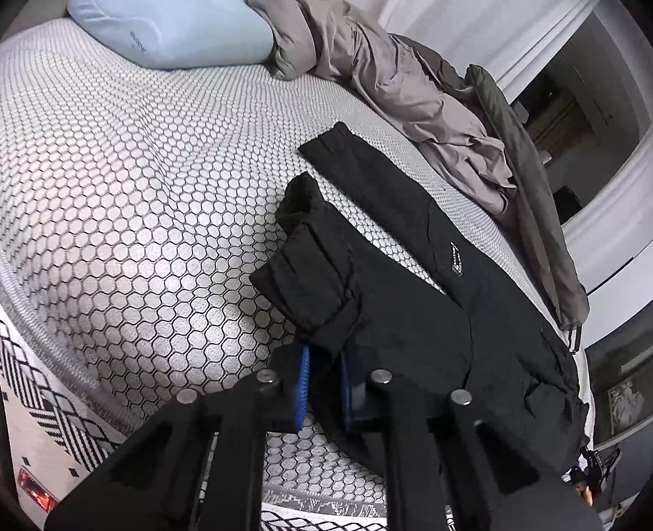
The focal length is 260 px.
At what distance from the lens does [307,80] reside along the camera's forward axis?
19.83 inches

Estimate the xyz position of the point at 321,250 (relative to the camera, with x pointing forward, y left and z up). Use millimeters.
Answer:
(126, 2, 7)

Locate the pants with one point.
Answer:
(416, 313)

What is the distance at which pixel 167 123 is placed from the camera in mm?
179

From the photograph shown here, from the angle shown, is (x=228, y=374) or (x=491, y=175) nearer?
(x=228, y=374)

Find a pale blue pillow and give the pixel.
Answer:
(170, 30)

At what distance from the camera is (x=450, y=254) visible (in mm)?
333

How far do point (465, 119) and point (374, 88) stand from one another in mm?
283

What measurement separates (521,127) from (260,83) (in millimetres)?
860

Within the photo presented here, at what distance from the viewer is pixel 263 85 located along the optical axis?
36.2cm

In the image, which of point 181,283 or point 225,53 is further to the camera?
point 225,53

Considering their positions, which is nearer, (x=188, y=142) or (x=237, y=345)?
(x=237, y=345)

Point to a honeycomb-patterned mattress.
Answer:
[119, 211]

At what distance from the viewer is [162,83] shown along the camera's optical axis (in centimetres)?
20.5

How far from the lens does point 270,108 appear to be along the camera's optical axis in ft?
1.020

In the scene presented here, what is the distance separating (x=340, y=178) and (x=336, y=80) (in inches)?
20.64

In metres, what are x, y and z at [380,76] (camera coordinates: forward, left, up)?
(0.545, -0.145, 0.501)

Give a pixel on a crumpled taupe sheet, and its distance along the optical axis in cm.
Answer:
(395, 80), 55.4 cm

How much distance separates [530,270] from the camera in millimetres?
697

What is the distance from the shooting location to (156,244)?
0.425 feet

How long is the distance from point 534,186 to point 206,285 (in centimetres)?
88.1
